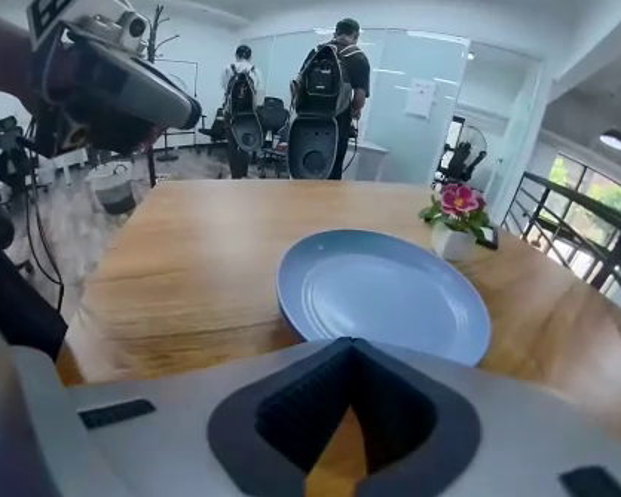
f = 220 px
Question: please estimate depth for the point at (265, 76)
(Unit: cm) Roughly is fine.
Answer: 358 centimetres

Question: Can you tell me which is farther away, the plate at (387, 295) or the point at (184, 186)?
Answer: the point at (184, 186)

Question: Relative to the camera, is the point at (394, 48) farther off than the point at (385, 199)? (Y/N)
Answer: Y

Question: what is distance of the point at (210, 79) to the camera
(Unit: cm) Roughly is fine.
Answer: 371 centimetres

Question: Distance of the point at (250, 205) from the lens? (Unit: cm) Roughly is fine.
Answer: 51 centimetres

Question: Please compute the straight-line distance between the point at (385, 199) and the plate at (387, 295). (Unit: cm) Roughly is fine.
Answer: 43 centimetres

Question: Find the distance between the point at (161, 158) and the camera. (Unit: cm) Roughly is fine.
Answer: 364 centimetres

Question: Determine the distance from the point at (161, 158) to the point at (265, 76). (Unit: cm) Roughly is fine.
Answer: 241 centimetres

